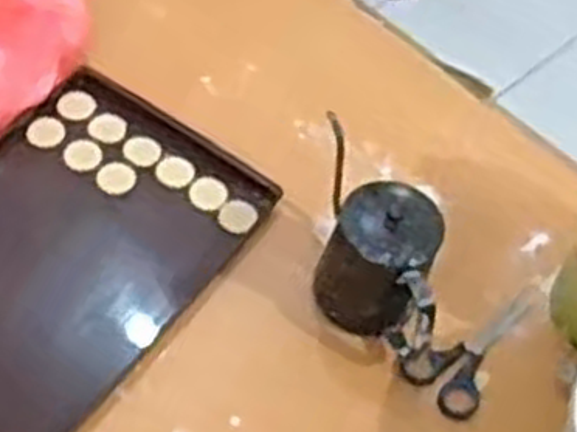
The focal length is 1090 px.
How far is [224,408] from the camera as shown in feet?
2.93

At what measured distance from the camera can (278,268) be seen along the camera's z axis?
98.4cm

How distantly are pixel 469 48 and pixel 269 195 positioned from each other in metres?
1.38

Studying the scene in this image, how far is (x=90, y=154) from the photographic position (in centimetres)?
101.8

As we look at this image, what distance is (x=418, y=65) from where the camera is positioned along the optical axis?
1.15 metres

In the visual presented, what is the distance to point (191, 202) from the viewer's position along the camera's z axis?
100.2 cm

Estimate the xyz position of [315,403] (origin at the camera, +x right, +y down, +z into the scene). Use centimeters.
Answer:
(2.0, 15.5, 91.4)

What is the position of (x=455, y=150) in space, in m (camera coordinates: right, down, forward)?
(0.160, -0.064, 1.118)

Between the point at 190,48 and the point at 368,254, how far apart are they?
40.5 cm

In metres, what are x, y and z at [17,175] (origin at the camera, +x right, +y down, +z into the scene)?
(-0.251, -0.038, 0.990)

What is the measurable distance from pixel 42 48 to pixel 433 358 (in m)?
0.45

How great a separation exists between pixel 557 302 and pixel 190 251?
321 millimetres

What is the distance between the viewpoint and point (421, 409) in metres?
0.93

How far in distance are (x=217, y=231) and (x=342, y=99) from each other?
0.23 meters

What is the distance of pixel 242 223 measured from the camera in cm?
98.9

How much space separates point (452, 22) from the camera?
232.5 centimetres

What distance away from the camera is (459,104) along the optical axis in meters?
1.14
